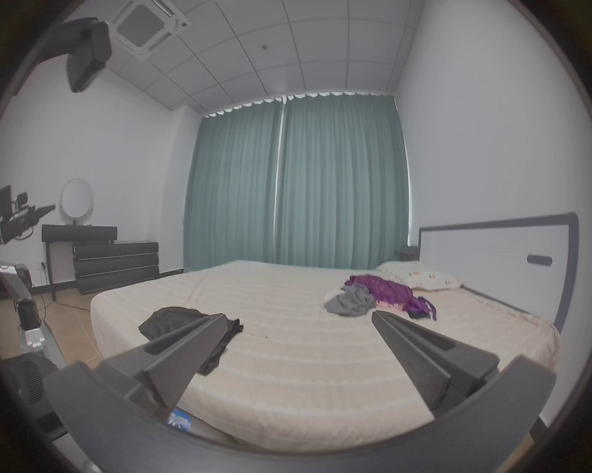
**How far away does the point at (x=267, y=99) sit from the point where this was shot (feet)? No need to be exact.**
7 ft

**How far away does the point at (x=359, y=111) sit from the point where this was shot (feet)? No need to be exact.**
6 ft

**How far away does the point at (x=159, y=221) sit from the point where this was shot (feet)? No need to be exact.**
6 ft

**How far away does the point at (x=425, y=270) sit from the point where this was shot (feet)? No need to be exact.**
3 ft

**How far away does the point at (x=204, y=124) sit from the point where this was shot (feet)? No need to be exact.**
8 ft

